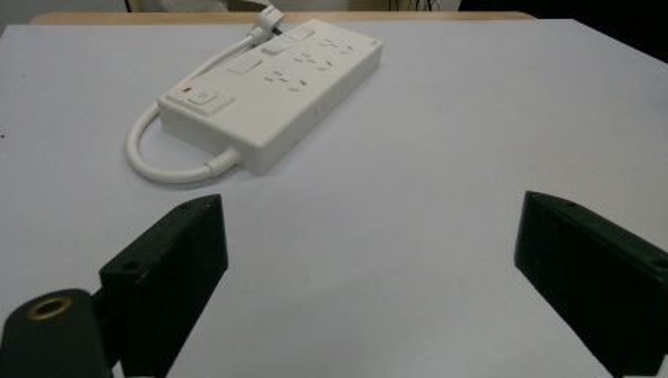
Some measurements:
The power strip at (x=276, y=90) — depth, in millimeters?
It's roughly 254 millimeters from the lens.
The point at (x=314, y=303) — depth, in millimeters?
It's roughly 167 millimeters from the lens.
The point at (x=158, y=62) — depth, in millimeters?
It's roughly 308 millimeters from the lens.
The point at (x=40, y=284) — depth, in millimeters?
It's roughly 156 millimeters from the lens.
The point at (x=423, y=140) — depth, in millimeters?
It's roughly 279 millimeters from the lens.
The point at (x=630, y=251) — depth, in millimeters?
It's roughly 66 millimeters from the lens.
